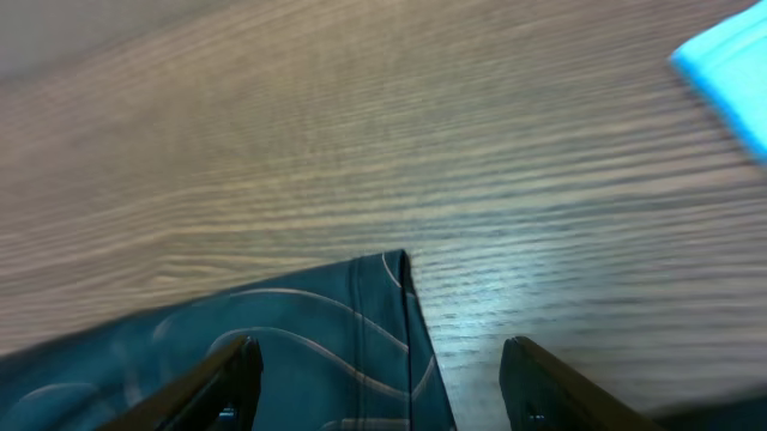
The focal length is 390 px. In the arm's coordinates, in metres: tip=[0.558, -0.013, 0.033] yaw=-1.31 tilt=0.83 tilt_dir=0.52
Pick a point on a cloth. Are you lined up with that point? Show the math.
Cloth: pixel (331, 317)
Where the gripper would land, going straight down: (414, 359)
Offset right in the image ~ -0.032 m
Offset up in the image ~ 0.015 m
Image right, in the arm's axes = (cos(yaw), sin(yaw)) = (cos(-1.31), sin(-1.31)) = (0.258, -0.966)
Image up, in the arm's axes = (-sin(yaw), cos(yaw)) = (0.966, 0.258)
Move = offset right * image right + offset up * image up = -0.032 * (0.258, -0.966) + 0.015 * (0.966, 0.258) = (0.006, 0.035) m
Target = tip + move = (0.558, -0.013) + (0.006, 0.035) = (0.564, 0.022) m
Distance to move = sqrt(0.006**2 + 0.035**2) = 0.036 m
Lined up (within 0.02 m)? 0.036 >= 0.02, so no
